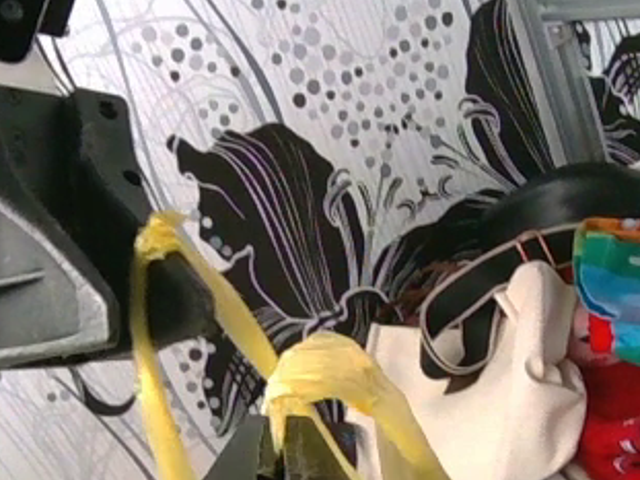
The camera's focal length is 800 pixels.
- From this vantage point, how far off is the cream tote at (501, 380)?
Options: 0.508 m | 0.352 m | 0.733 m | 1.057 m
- 0.733 m
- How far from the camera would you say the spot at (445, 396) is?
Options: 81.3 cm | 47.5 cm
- 81.3 cm
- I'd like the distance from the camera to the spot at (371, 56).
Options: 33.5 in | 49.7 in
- 33.5 in
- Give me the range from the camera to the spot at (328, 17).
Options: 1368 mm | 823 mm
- 823 mm
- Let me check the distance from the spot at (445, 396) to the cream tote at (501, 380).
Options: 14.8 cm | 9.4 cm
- 9.4 cm
